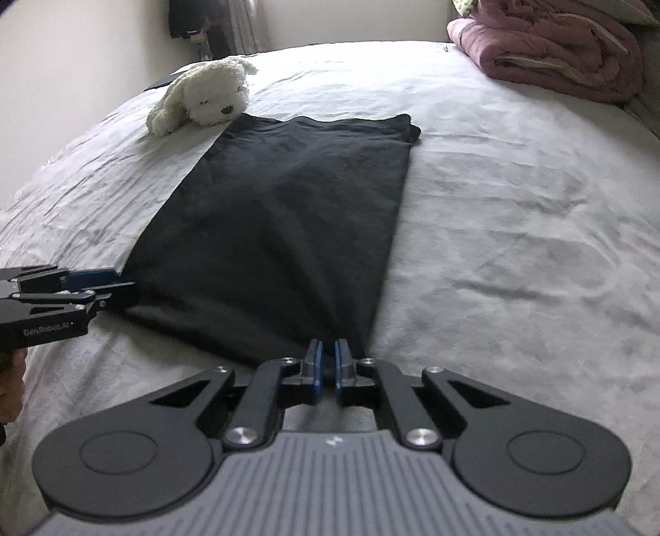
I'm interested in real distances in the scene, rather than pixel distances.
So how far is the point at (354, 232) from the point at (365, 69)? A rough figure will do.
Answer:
0.63 meters.
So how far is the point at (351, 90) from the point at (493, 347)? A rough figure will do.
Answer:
0.53 meters.
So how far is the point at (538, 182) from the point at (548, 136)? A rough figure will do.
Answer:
0.15 meters.
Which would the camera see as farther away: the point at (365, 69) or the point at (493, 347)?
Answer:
The point at (365, 69).
